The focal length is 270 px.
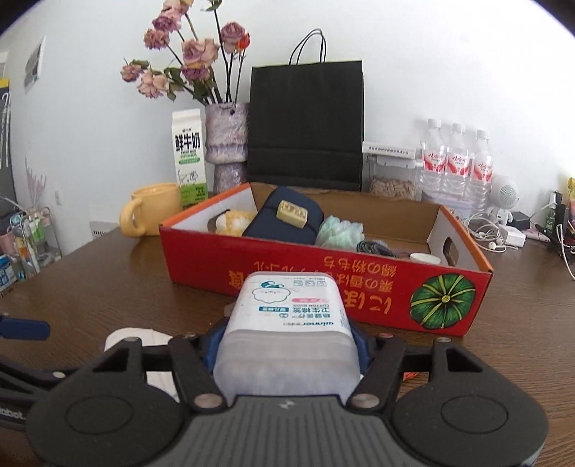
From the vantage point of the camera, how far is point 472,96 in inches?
17.19

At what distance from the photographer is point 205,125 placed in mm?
573

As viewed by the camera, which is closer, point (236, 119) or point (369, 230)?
point (369, 230)

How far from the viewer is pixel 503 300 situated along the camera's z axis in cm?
25.5

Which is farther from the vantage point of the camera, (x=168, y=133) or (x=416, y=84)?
(x=168, y=133)

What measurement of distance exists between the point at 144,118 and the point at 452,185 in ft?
3.135

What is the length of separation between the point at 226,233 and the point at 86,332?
0.192m

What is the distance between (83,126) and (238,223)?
1.176m

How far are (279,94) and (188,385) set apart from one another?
1.933 feet

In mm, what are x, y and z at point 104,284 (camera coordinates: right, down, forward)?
(-240, 33, 290)

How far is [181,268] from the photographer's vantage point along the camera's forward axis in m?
0.279

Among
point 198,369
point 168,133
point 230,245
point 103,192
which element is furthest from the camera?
point 103,192

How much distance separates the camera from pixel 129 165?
83.9cm

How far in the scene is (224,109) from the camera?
1.740ft

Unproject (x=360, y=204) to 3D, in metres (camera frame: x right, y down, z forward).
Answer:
(0.114, -0.086, 0.408)

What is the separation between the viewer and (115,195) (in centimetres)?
92.8

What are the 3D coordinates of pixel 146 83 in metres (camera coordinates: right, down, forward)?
(-0.317, -0.393, 0.438)

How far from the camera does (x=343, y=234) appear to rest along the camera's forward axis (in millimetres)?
292

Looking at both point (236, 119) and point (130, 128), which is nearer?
point (236, 119)

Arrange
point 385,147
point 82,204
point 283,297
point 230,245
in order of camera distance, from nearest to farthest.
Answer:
point 283,297 → point 230,245 → point 385,147 → point 82,204

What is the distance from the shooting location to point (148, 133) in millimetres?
757

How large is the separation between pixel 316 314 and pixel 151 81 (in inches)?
24.40

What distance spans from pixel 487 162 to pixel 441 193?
0.502 feet
